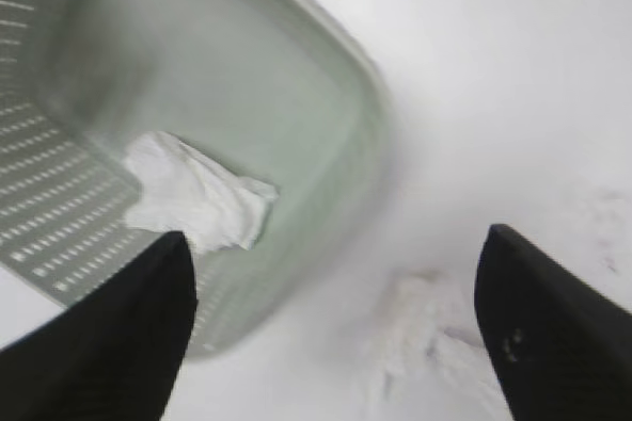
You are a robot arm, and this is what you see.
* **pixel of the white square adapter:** can't see any white square adapter
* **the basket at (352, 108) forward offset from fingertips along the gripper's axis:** 170 millimeters
